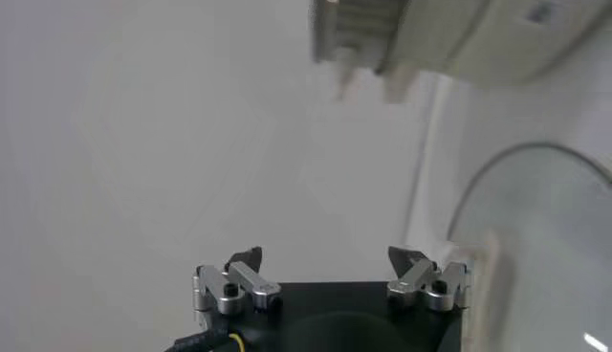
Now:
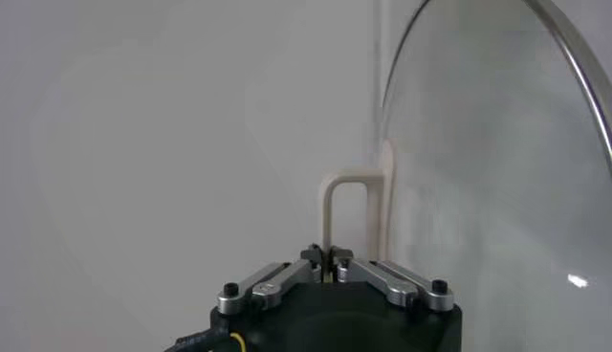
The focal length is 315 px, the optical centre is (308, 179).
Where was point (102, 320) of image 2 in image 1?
[138, 312]
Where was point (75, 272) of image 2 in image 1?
[131, 263]
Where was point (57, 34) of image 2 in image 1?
[187, 81]
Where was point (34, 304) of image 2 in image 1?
[90, 282]
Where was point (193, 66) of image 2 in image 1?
[279, 124]
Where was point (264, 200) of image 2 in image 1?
[304, 242]
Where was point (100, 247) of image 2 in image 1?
[159, 247]
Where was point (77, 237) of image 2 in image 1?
[144, 235]
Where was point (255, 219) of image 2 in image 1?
[293, 256]
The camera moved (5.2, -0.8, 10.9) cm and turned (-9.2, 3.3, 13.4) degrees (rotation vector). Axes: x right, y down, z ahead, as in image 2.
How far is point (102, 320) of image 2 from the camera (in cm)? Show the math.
Same point in image 1: (138, 312)
Lens distortion: small
With the camera's turn undone = (138, 312) rotated by (9.2, -3.3, -13.4) degrees = (155, 295)
Parallax in x = 155 - 102 = 53 px
Pixels from centre = 155 - 308 = -153 px
Depth = (focal length × move right - pixels from centre × move ahead) / parallax = (315 × 5.2 - (-153) × 10.9) / 53 = (1638 - (-1667.7)) / 53 = 3305.7 / 53 = 62.4 cm
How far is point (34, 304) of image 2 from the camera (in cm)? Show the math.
Same point in image 1: (90, 282)
Lens distortion: small
With the camera's turn undone = (90, 282) rotated by (9.2, -3.3, -13.4) degrees = (99, 280)
Parallax in x = 99 - 34 = 65 px
Pixels from centre = 99 - 308 = -209 px
Depth = (focal length × move right - pixels from centre × move ahead) / parallax = (315 × 5.2 - (-209) × 10.9) / 65 = (1638 - (-2278.1)) / 65 = 3916.1 / 65 = 60.2 cm
